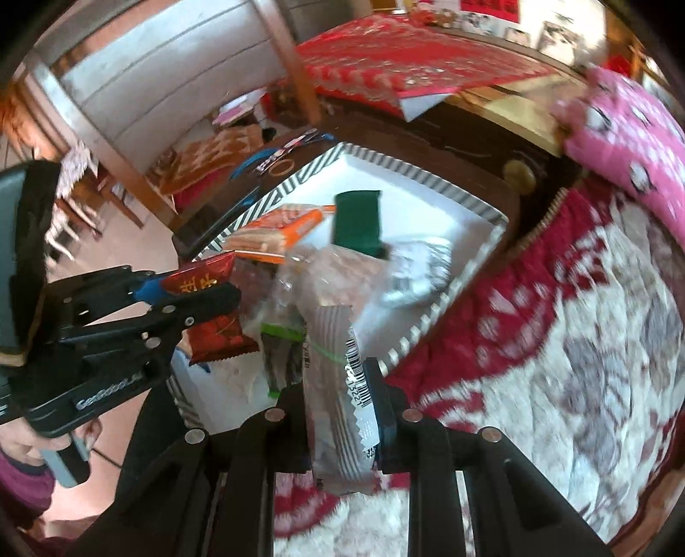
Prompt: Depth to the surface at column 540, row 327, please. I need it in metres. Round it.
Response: 0.19 metres.

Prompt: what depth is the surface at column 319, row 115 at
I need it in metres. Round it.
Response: Close to 0.40 metres.

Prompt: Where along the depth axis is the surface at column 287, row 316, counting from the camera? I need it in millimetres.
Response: The depth is 195 millimetres.

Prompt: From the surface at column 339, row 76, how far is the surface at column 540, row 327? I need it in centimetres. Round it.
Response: Best guess: 78 centimetres.

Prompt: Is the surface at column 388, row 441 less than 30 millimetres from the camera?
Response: no

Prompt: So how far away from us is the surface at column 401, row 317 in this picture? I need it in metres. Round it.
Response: Depth: 0.21 metres.

